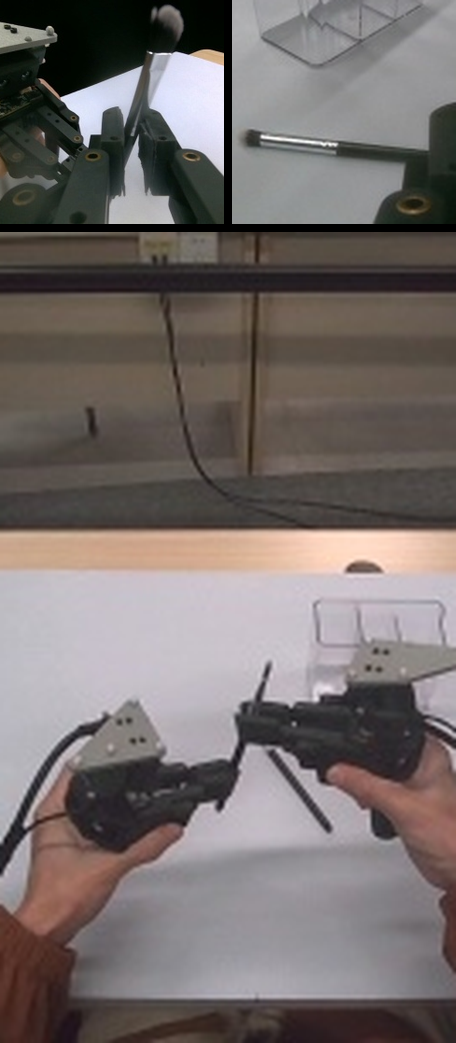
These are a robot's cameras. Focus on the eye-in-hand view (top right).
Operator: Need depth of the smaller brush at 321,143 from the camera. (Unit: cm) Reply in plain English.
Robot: It's roughly 23.1 cm from the lens.
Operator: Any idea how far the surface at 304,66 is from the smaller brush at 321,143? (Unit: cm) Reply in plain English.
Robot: That's roughly 7.5 cm.
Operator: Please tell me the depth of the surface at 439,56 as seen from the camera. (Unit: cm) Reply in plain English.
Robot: About 29.5 cm.
